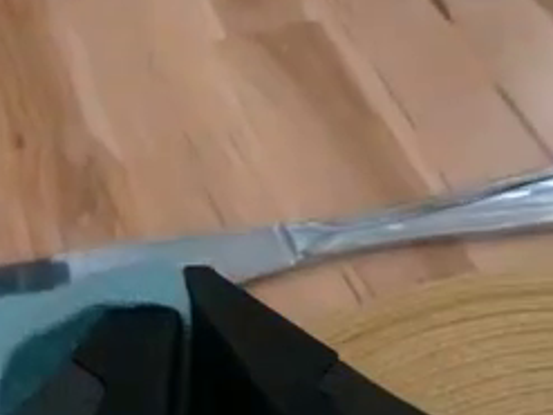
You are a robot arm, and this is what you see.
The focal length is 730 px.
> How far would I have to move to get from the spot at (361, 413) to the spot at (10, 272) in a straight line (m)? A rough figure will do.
0.14
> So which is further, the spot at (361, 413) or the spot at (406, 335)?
spot at (406, 335)
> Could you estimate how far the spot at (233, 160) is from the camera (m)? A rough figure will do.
0.22
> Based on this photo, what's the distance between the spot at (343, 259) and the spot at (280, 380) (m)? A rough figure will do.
0.14
